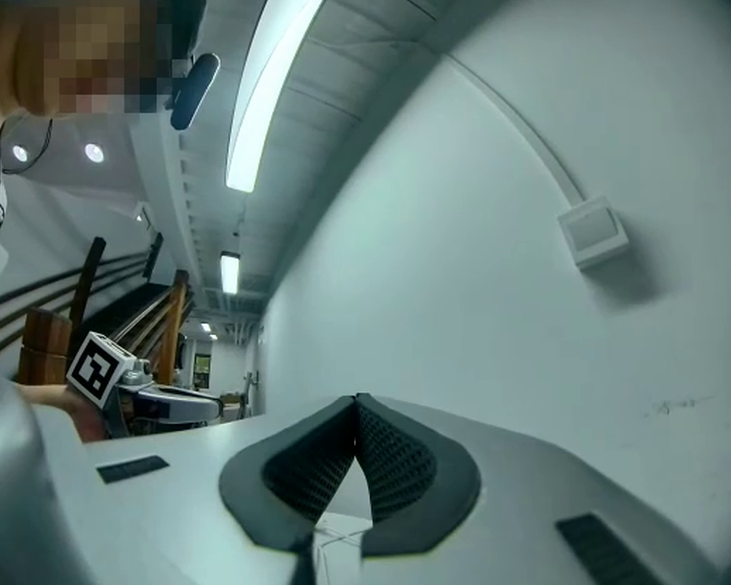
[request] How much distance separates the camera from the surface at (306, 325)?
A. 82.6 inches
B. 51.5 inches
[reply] B
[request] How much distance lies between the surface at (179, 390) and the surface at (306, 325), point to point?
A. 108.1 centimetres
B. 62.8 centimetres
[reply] A
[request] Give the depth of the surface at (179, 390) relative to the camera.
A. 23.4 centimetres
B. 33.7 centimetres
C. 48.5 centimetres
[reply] A
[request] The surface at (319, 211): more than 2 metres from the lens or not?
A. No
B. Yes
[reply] A
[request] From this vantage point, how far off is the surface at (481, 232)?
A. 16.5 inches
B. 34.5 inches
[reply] A
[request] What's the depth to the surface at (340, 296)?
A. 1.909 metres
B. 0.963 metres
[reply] B
